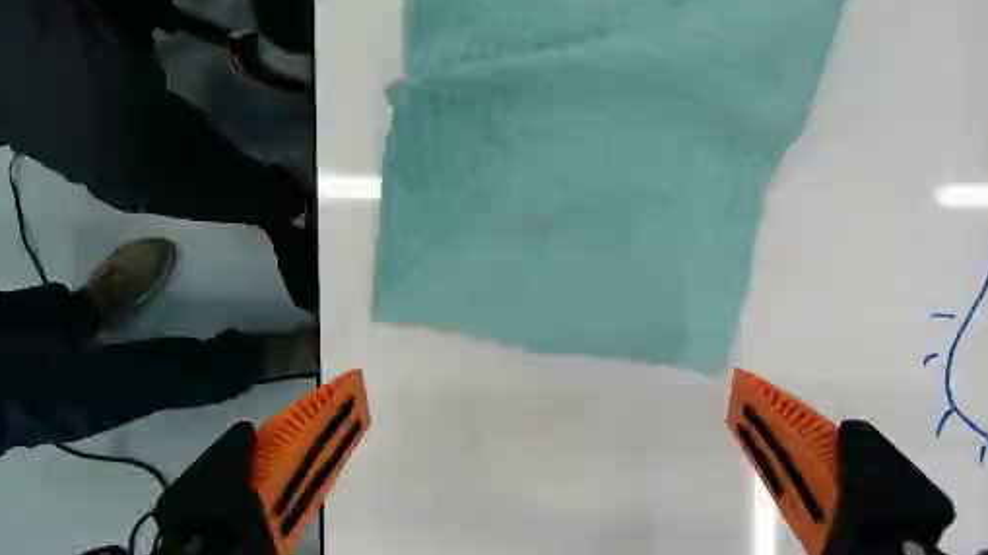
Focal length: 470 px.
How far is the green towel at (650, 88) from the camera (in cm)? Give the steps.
Physical size ≈ 17.5 cm
Edge pixels: (404, 40), (804, 119)
Size in pixels = √((804 − 404)² + (119 − 40)²) = 408 px
Depth = focal length × physical size ÷ size in pixels = 470 × 17.5 ÷ 408 = 20.2 cm
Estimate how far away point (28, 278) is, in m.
0.996
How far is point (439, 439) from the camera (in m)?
0.215
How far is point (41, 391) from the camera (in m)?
0.545
